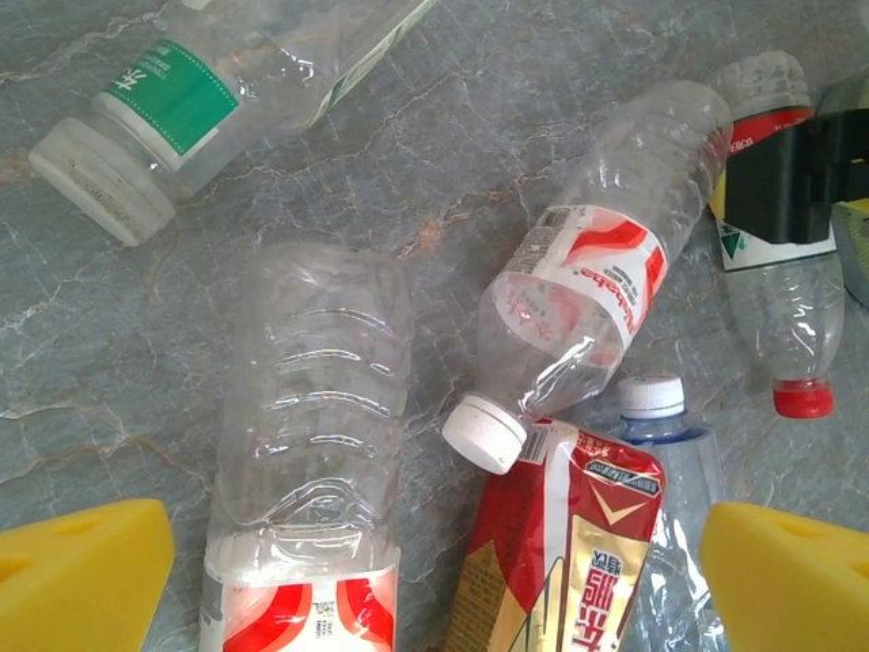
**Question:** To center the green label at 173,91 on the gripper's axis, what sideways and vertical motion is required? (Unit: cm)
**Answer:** left: 8.2, then up: 6.6

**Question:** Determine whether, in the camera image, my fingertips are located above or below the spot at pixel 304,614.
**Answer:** above

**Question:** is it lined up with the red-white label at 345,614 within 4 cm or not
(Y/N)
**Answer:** N

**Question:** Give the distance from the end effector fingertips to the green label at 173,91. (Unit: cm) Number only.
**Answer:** 15.2

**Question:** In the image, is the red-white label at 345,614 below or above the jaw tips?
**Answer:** below

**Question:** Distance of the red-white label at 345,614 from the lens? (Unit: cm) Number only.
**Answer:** 16.6

